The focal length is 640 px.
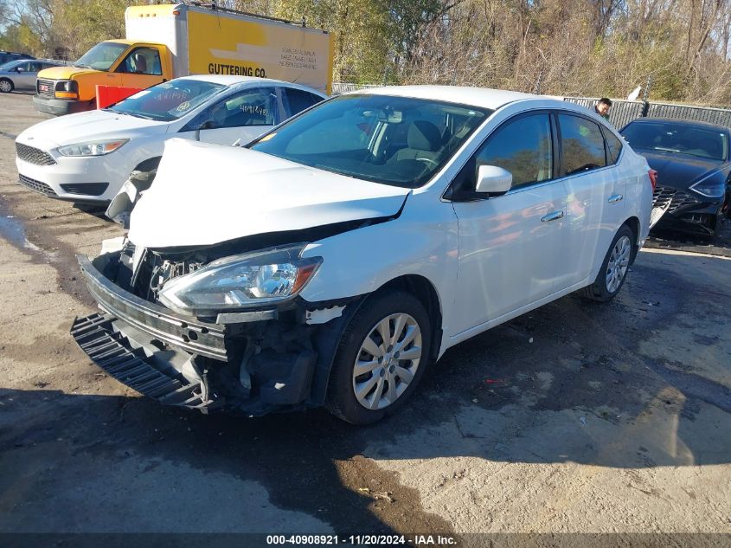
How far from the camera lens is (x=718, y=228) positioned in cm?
981

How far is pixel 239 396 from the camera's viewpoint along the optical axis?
3.17 metres

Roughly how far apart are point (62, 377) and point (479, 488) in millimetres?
2566

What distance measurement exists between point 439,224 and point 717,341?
3.33 metres

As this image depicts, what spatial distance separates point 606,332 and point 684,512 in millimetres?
2432

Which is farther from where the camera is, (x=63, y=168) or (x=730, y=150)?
(x=730, y=150)

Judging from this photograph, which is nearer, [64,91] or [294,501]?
[294,501]

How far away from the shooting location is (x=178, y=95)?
812 cm

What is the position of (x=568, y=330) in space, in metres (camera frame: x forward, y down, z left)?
(5.50, 0.48, -1.74)

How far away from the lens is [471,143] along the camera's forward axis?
4016 millimetres

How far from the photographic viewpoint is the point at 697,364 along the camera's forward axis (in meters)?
5.04

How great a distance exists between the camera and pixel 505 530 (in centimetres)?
298

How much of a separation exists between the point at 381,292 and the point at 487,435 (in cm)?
108

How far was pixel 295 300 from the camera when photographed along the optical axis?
303 cm

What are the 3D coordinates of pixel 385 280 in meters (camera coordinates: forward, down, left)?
(3.38, 0.04, -0.10)

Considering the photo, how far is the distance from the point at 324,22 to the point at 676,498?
27068mm

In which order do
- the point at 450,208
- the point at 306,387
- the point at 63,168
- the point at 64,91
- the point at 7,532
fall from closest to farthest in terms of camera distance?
the point at 7,532, the point at 306,387, the point at 450,208, the point at 63,168, the point at 64,91

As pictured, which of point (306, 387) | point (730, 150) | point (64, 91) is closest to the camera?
point (306, 387)

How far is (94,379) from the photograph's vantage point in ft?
12.8

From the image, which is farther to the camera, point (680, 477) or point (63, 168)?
point (63, 168)

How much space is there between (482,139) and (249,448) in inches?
91.9

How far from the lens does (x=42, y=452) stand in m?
3.19

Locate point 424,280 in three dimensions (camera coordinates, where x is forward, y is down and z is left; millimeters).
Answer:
(3699, 40, -340)
